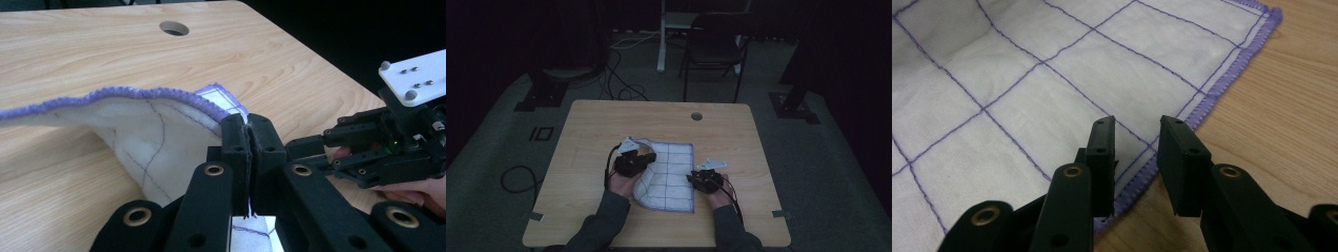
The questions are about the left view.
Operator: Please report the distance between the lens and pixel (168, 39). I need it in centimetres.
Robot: About 36.7 centimetres from the camera.
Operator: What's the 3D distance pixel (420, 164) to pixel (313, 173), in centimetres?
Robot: Around 17.7 centimetres.
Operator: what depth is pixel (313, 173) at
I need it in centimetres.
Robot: Estimated at 7.0 centimetres.
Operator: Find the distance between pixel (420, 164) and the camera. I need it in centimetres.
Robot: It's 18.7 centimetres away.
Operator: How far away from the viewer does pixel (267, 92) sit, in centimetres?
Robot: Estimated at 34.4 centimetres.
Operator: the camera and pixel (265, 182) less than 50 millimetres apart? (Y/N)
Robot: N
